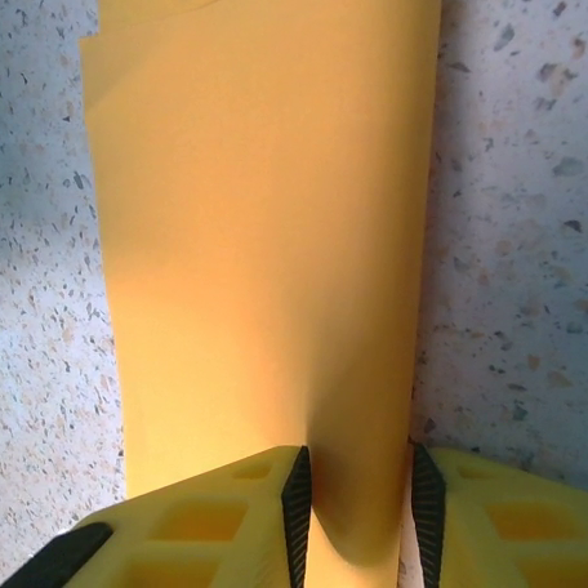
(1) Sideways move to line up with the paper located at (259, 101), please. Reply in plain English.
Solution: To be in line with the paper located at (259, 101), the fingertips should slide 1.9 cm left.
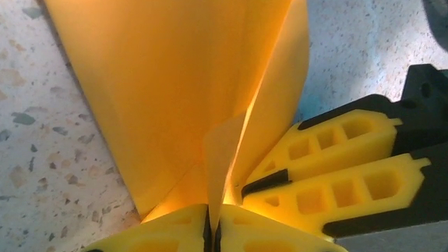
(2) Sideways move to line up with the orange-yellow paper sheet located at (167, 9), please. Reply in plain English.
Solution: To be in line with the orange-yellow paper sheet located at (167, 9), the fingertips should slide 1.5 cm left.
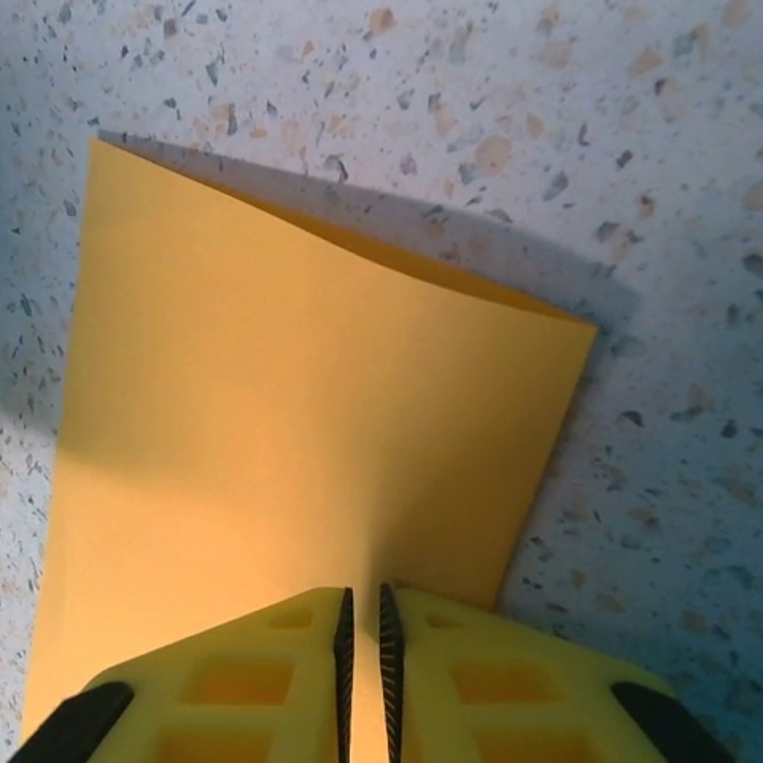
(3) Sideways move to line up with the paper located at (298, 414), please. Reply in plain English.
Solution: To be in line with the paper located at (298, 414), the fingertips should slide 1.1 cm left.
